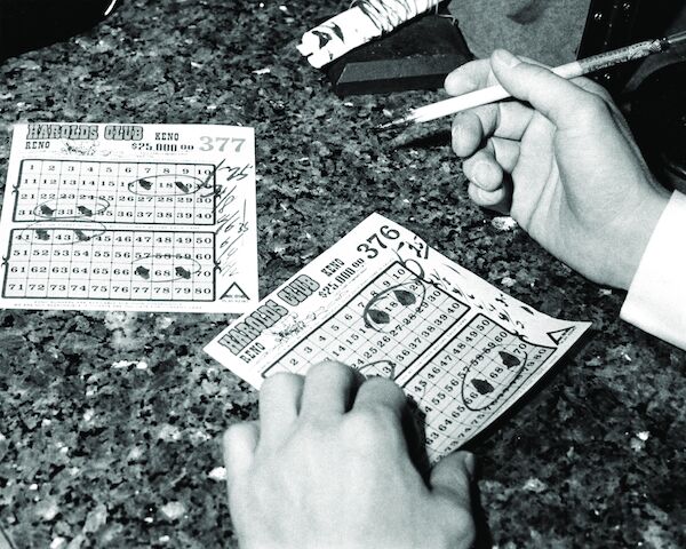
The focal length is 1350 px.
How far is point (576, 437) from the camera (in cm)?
67.7
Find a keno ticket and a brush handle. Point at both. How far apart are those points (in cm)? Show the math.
Keno ticket: at (401, 331), depth ~ 70.3 cm
Brush handle: at (558, 70), depth ~ 75.9 cm
Gap across the image ~ 17.0 cm
Depth gap = 75.9 - 70.3 = 5.6 cm
Straight-line distance = sqrt(gap across the image**2 + depth gap**2) = sqrt(17.0**2 + 5.6**2) = 17.9 cm
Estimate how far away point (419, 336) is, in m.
0.702
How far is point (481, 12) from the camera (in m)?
0.843
